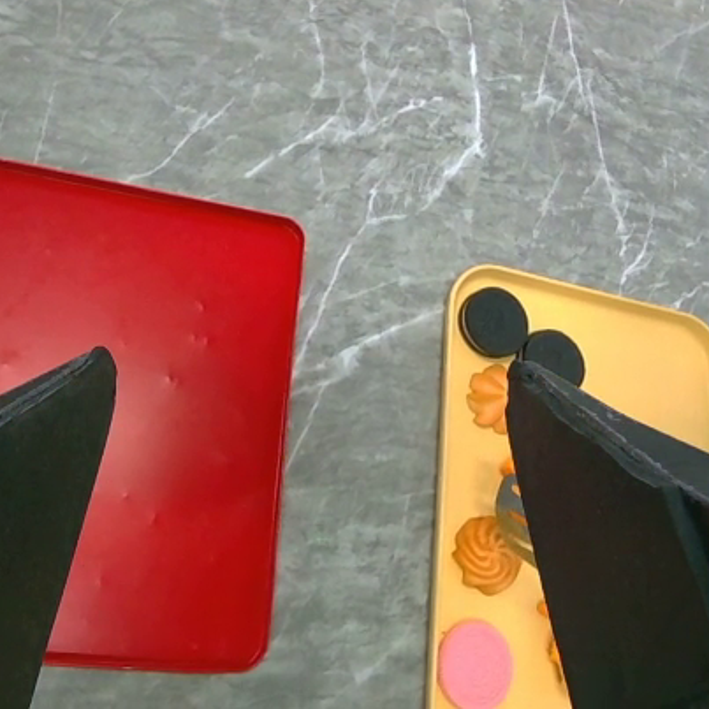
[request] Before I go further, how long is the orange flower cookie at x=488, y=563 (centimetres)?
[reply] roughly 4.1 cm
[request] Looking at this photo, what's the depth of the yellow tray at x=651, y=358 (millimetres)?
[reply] roughly 482 mm
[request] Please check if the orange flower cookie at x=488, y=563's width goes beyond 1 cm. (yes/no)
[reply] yes
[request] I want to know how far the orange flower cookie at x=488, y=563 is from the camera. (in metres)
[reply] roughly 0.383 m
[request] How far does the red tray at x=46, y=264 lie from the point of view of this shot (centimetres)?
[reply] roughly 37.6 cm
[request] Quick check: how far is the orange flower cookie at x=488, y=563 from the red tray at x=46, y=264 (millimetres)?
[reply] roughly 295 mm
